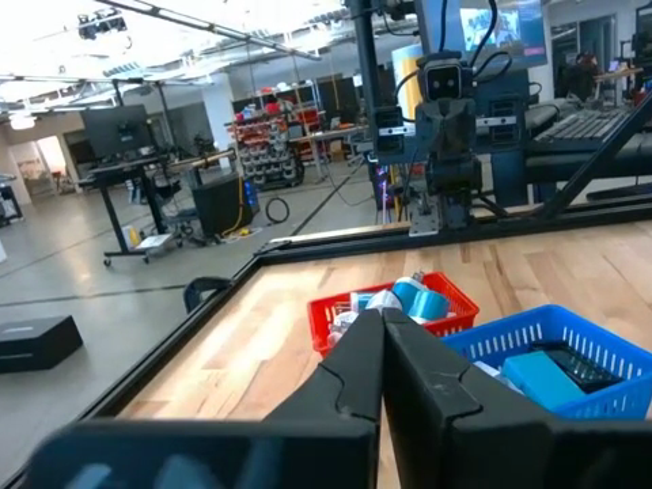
Estimate how far pixel (x=549, y=442) lies from pixel (x=643, y=372) in the physical scene. Tell me briefly.

Straight-line distance, pixel (x=643, y=372) to pixel (x=549, y=442): 319 mm.

depth check: pixel (x=549, y=442) vs pixel (x=251, y=212), which is farther
Tell me briefly.

When pixel (x=549, y=442) and pixel (x=251, y=212) are compared by camera distance, the farther is pixel (x=251, y=212).

Where along the depth axis is pixel (x=367, y=256), counting from the camera? Tell me briefly.

Seen from the camera, pixel (x=367, y=256) lies at a depth of 756 mm.

Which lies at a shorter distance from the camera: pixel (x=224, y=337) or pixel (x=643, y=372)? Tell me briefly.

Looking at pixel (x=224, y=337) and pixel (x=643, y=372), the camera sits closer to pixel (x=643, y=372).

Say the depth of pixel (x=227, y=207). Tell me briefly.

The z-distance from the camera to pixel (x=227, y=207) is 4383 mm.

How far apart, point to point, are pixel (x=647, y=328) and pixel (x=224, y=337)? Tell me briefly.

Pixel (x=224, y=337) lies at a distance from pixel (x=647, y=328) of about 466 mm.

Distance of pixel (x=647, y=328) from the lens? Tell me briefly.

The z-distance from the camera to pixel (x=647, y=328) is 402 mm.

